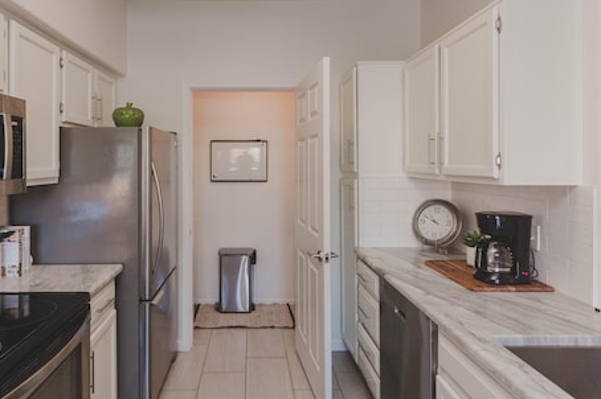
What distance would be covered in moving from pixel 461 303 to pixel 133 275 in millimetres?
1588

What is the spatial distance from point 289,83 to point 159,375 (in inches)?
86.4

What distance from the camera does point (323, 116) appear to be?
2280 millimetres

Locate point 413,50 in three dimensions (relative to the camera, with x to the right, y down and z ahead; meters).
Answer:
(0.86, -1.16, 3.24)

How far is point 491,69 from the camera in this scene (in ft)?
5.61

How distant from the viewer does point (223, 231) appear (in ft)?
14.2

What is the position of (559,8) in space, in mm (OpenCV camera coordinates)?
(996, -747, 1678)

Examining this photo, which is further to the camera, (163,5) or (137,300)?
(163,5)

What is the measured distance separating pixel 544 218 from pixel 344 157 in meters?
1.39

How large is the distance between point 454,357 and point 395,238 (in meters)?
1.35

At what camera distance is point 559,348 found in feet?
4.55

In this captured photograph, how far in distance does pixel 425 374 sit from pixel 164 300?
1.59m

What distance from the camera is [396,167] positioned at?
2743 millimetres

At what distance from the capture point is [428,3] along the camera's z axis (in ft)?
10.2

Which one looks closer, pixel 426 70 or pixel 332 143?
pixel 426 70

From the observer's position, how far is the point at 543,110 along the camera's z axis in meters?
1.71

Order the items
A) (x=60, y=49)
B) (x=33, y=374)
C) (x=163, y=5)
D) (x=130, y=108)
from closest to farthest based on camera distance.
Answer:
(x=33, y=374) → (x=60, y=49) → (x=130, y=108) → (x=163, y=5)

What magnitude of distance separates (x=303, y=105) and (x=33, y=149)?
165 centimetres

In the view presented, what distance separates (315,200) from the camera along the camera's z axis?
2517mm

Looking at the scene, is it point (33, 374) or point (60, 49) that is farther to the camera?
point (60, 49)

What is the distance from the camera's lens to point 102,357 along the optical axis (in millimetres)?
1941

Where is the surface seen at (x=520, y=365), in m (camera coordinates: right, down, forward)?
(0.59, 0.45, 1.21)

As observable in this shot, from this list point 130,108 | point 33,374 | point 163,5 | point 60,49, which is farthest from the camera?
point 163,5
